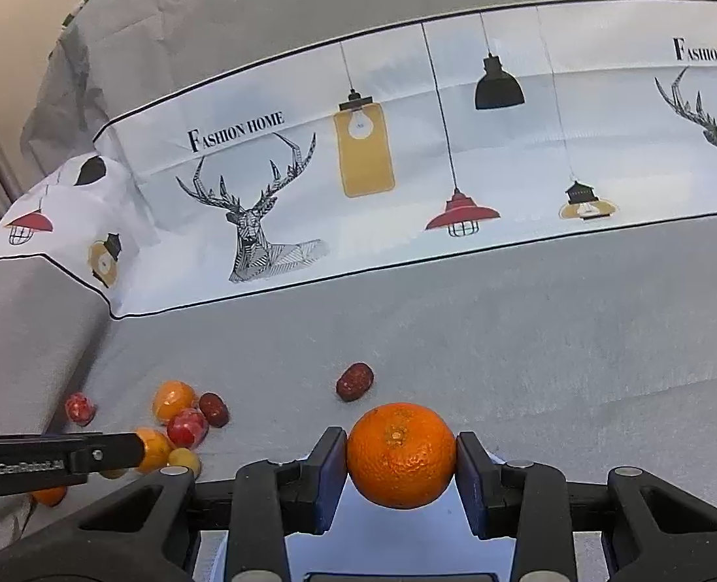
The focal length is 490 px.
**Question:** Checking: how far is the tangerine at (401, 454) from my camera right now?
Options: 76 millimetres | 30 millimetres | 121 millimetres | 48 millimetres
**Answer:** 121 millimetres

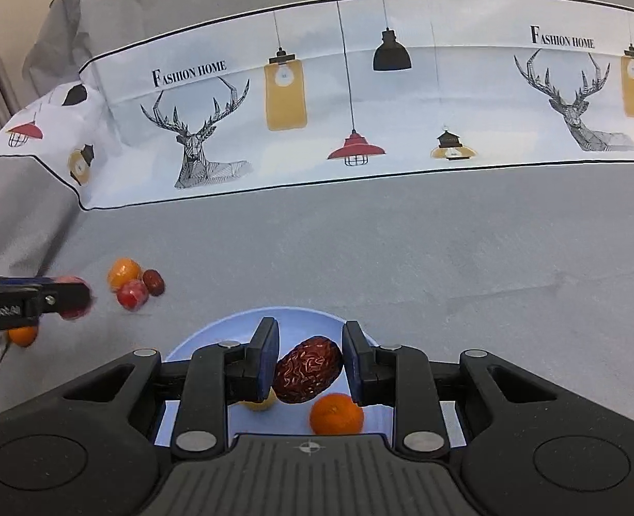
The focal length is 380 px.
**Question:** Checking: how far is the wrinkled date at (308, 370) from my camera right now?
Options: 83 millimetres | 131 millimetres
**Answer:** 131 millimetres

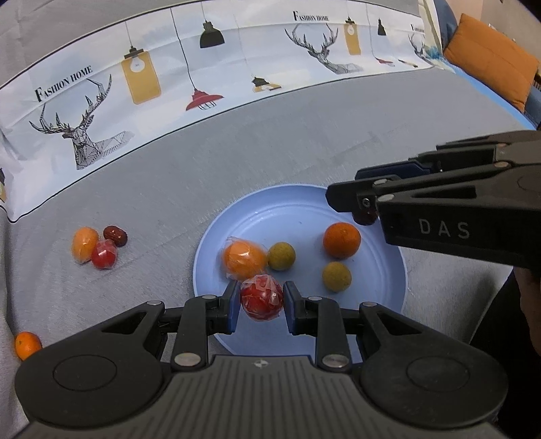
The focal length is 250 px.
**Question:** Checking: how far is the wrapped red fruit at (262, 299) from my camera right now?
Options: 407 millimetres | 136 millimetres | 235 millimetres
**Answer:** 136 millimetres

